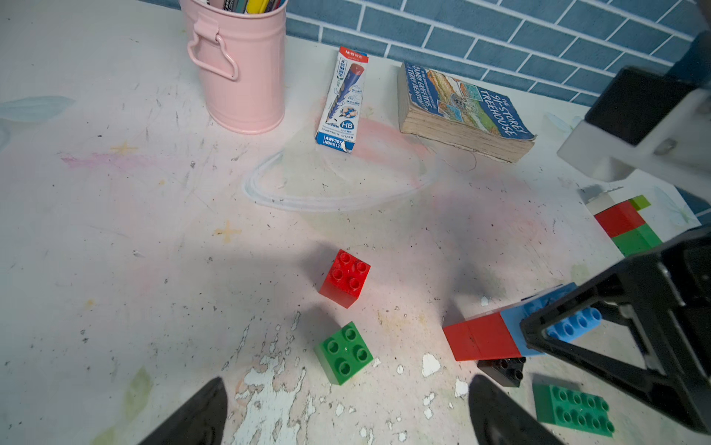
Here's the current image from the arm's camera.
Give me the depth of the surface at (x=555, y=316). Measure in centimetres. That's 14.9 cm.
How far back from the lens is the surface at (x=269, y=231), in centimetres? It's about 25.9 cm away.
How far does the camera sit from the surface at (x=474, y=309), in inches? It's 10.9 in away.
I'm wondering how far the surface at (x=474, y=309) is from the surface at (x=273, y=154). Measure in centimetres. About 28.6 cm.
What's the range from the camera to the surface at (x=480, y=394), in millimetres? The camera is 85 mm from the surface at (x=480, y=394).
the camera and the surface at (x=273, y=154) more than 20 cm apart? Yes.
